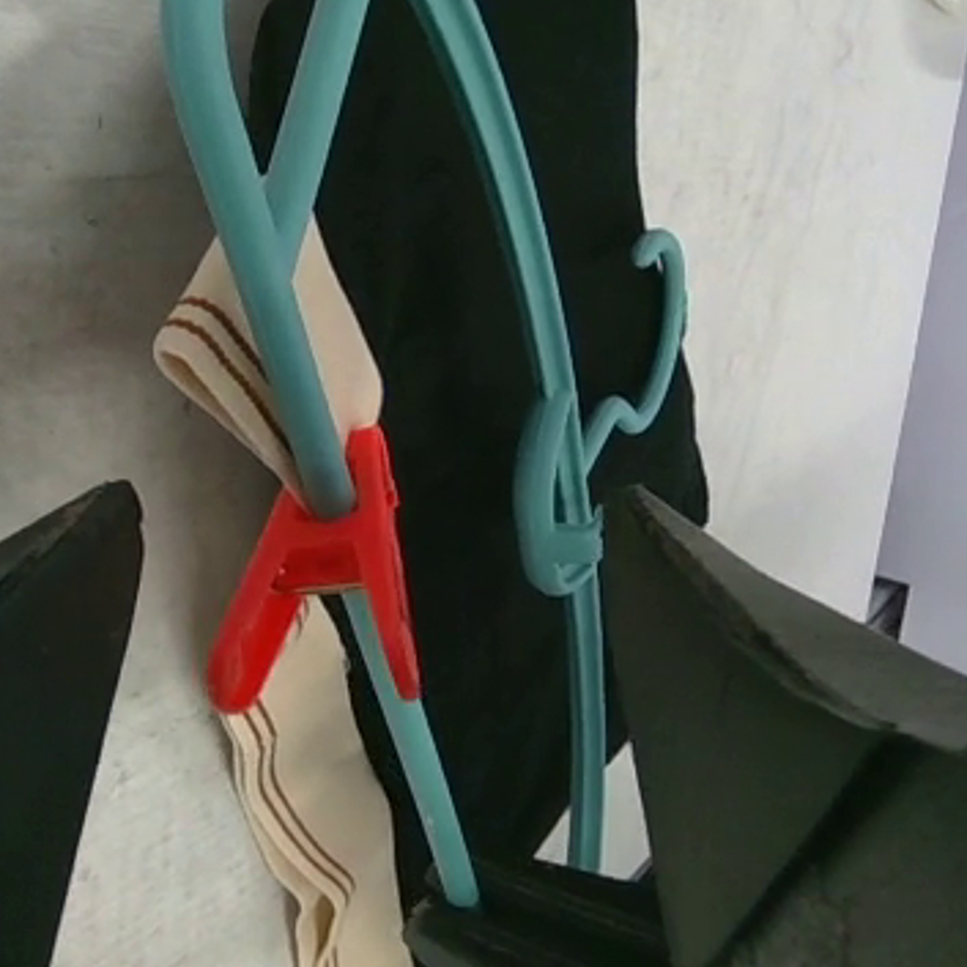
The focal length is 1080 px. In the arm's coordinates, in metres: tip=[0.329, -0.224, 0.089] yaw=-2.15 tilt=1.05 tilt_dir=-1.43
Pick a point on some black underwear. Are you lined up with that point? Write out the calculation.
Black underwear: at (445, 179)
Spot straight below the gripper: (353, 499)
Gap right in the picture: about 0.102 m
Gap up in the picture: about 0.034 m
Picture right, in the arm's axes = (cos(yaw), sin(yaw)) = (cos(-2.15), sin(-2.15)) = (-0.547, -0.837)
Picture up, in the arm's axes = (-sin(yaw), cos(yaw)) = (0.837, -0.547)
Move = gap right * picture right + gap up * picture up = 0.102 * (-0.547, -0.837) + 0.034 * (0.837, -0.547) = (-0.027, -0.104) m
Target = tip + move = (0.329, -0.224) + (-0.027, -0.104) = (0.302, -0.328) m
Distance to move = sqrt((-0.027)^2 + (-0.104)^2) = 0.107 m
Lined up (within 0.02 m)? 0.107 >= 0.02, so no
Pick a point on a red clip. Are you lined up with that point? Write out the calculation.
Red clip: at (310, 576)
Spot straight below the gripper: (353, 499)
Gap right in the picture: about -0.007 m
Gap up in the picture: about -0.009 m
Picture right, in the arm's axes = (cos(yaw), sin(yaw)) = (cos(-2.15), sin(-2.15)) = (-0.547, -0.837)
Picture up, in the arm's axes = (-sin(yaw), cos(yaw)) = (0.837, -0.547)
Move = gap right * picture right + gap up * picture up = -0.007 * (-0.547, -0.837) + (-0.009) * (0.837, -0.547) = (-0.004, 0.011) m
Target = tip + move = (0.329, -0.224) + (-0.004, 0.011) = (0.325, -0.213) m
Distance to move = sqrt((-0.004)^2 + 0.011^2) = 0.012 m
Lined up (within 0.02 m)? 0.012 < 0.02, so yes
